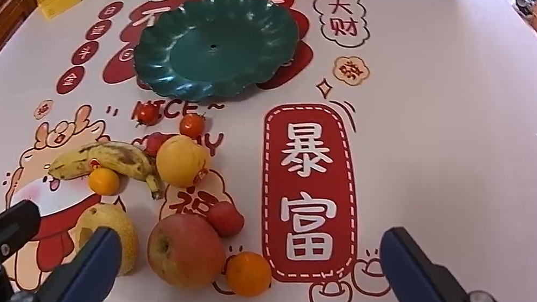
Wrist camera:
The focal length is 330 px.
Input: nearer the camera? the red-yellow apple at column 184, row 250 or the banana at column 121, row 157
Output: red-yellow apple
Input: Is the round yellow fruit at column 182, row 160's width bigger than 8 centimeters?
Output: no
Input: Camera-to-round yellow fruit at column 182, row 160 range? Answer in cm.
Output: 31.2
